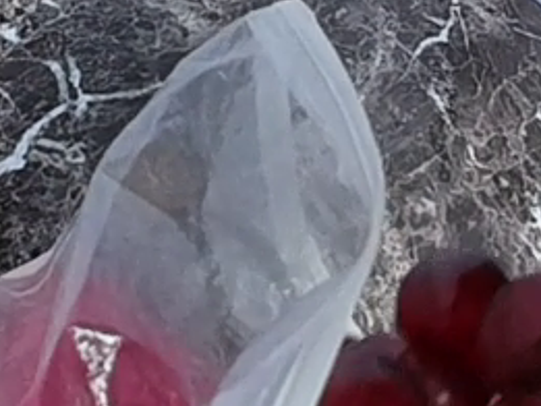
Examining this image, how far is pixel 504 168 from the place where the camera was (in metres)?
0.401

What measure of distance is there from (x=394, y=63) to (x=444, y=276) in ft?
1.049

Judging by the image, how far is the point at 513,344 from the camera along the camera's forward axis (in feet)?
0.279

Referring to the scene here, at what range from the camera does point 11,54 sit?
0.949ft

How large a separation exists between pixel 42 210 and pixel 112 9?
0.122 m

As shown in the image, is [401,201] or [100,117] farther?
[401,201]

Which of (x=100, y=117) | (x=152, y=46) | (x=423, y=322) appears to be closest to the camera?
(x=423, y=322)

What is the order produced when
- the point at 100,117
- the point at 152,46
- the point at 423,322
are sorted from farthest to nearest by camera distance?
1. the point at 152,46
2. the point at 100,117
3. the point at 423,322

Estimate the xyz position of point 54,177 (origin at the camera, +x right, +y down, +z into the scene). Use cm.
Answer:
(-8.4, -1.0, 26.8)

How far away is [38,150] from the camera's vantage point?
271mm

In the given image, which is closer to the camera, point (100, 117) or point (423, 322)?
point (423, 322)

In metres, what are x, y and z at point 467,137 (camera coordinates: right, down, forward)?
(0.114, -0.037, 0.399)

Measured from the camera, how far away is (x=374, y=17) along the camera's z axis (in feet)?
1.397

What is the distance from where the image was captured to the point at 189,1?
1.177ft

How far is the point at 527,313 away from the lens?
0.084 metres

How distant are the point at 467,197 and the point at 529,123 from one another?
0.105m

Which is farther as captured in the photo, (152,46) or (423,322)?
(152,46)

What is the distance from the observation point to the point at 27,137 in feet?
0.890

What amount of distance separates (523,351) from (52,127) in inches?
9.26

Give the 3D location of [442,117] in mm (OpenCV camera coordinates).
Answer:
(99, -49, 399)

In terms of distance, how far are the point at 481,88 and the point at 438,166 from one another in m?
0.094

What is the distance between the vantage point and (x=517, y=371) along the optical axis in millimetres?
85
